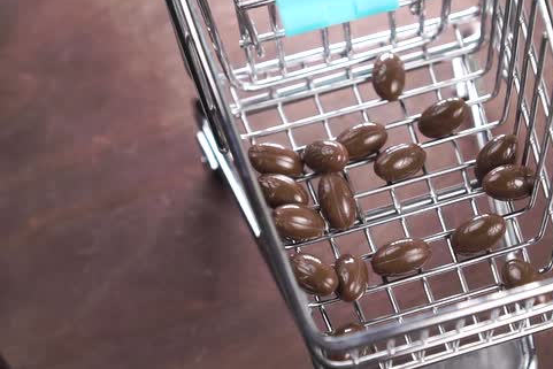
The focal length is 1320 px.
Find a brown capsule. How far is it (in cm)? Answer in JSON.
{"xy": [400, 256], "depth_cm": 29.7}
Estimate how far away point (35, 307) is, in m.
0.369
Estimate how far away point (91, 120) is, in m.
0.393
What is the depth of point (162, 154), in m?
0.385
